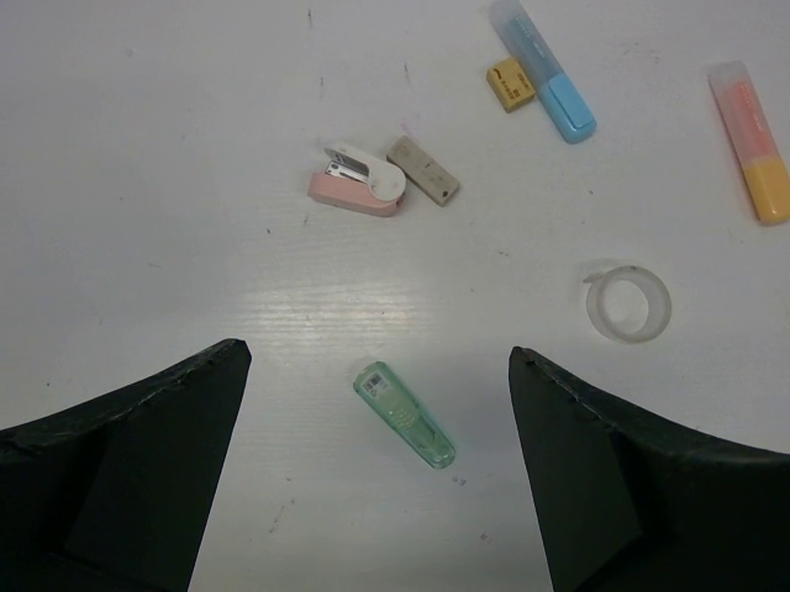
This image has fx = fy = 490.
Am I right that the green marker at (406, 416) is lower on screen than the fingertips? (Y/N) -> Y
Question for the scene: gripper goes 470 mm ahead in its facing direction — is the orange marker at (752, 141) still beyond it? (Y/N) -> N
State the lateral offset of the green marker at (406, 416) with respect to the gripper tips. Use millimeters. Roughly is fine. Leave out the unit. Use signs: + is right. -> 13
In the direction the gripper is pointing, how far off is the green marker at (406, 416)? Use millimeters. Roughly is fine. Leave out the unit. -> 64
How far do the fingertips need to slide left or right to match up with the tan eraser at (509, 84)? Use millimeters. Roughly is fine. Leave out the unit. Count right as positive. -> 85
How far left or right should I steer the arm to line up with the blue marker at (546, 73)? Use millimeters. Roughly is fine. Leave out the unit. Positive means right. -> 111
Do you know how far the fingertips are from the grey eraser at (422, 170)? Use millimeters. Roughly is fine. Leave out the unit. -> 220
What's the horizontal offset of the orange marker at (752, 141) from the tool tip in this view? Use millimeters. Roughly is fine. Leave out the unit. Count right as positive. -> 250
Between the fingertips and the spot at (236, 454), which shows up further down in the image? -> the spot at (236, 454)
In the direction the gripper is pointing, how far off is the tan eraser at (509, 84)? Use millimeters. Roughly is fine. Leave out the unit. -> 255
